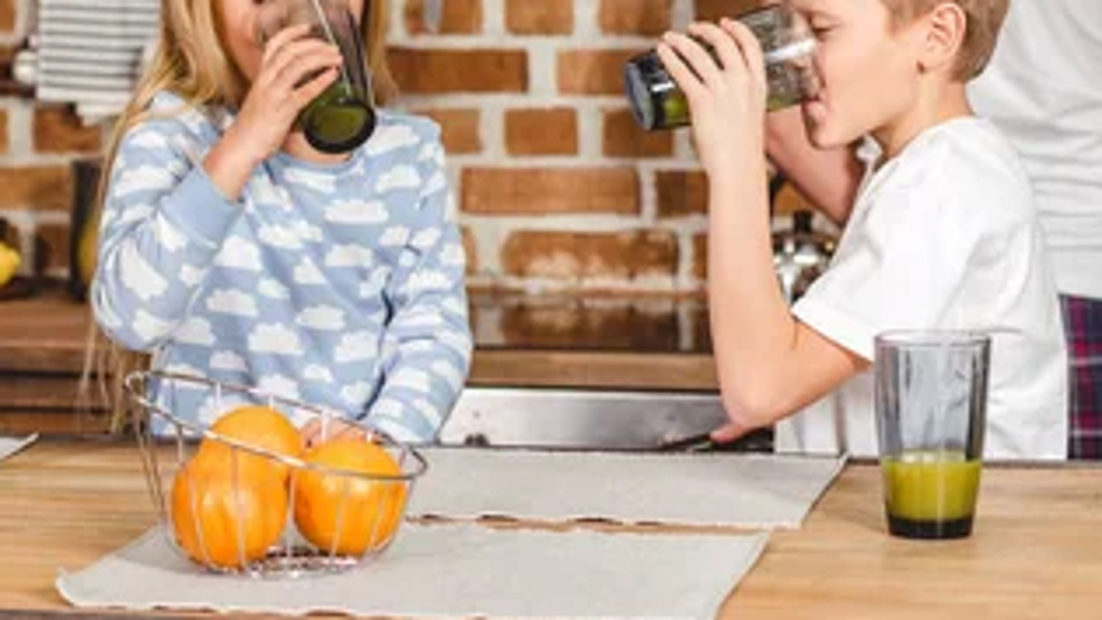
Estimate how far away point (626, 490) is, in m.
2.004
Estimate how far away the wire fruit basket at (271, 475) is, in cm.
174.3
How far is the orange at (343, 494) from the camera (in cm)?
174.8
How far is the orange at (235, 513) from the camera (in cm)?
172.9
